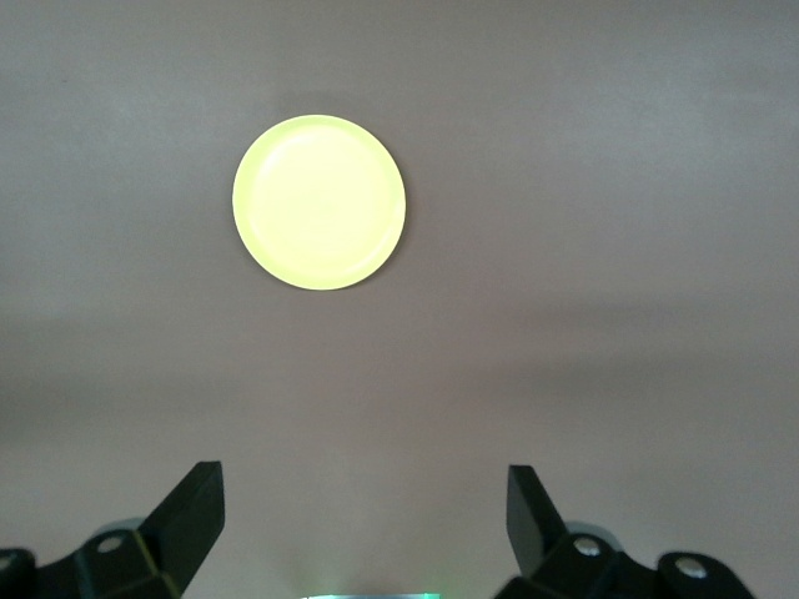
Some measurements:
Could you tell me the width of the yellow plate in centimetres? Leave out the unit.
18.8
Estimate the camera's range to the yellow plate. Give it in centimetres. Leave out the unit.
53.2
